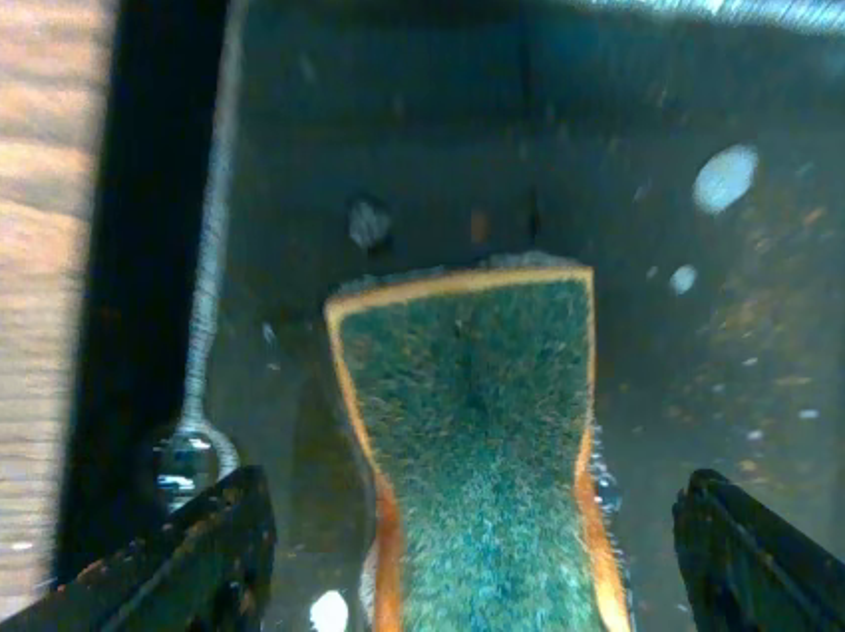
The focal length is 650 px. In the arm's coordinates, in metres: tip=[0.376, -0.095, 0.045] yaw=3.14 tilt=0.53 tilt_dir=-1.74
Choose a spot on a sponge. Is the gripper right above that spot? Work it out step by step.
Sponge: pixel (460, 344)
Spot straight below the gripper: (457, 462)
Error right in the image ≈ 0.000 m
Error up in the image ≈ 0.022 m
Image right, in the arm's axes = (cos(yaw), sin(yaw)) = (cos(3.14), sin(3.14)) = (-1.000, 0.002)
Image up, in the arm's axes = (-sin(yaw), cos(yaw)) = (-0.002, -1.000)
Move = error right × image right + error up × image up = 0.000 × (-1.000, 0.002) + 0.022 × (-0.002, -1.000) = (0.000, -0.022) m
New position = tip + move = (0.376, -0.095) + (0.000, -0.022) = (0.376, -0.117) m
Distance to move = √(0.000² + (-0.022)²) = 0.022 m
Lined up (within 0.02 m)? 0.022 ≥ 0.02, so no
